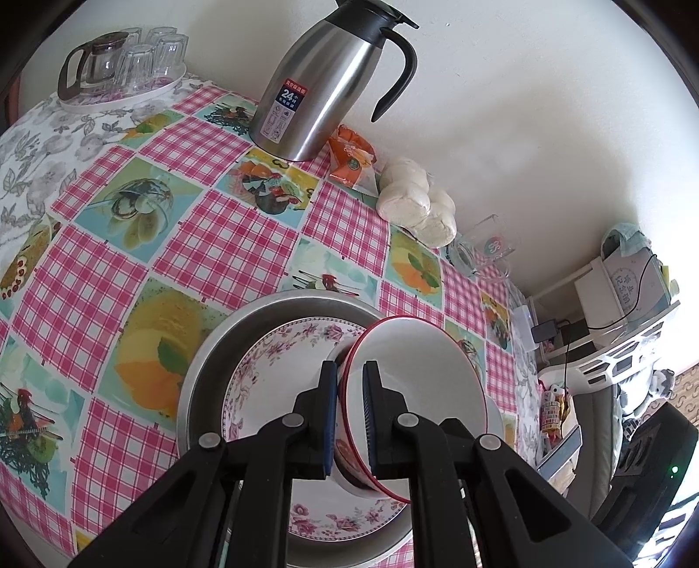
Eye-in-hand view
<question>Which object, the point at (510, 382) or the point at (287, 439), has more distance to the camera?</question>
<answer>The point at (510, 382)</answer>
<question>Taking 0.08m as the threshold, is the point at (210, 369) beyond it from the camera? Write 1 for yes and 0 for no.</question>
<answer>1</answer>
<question>What distance is the point at (285, 116) from the camera at?</question>
<answer>About 0.293m</answer>
<question>What depth would a depth sensor at the camera report for the point at (513, 221)?</question>
<answer>About 0.552m</answer>
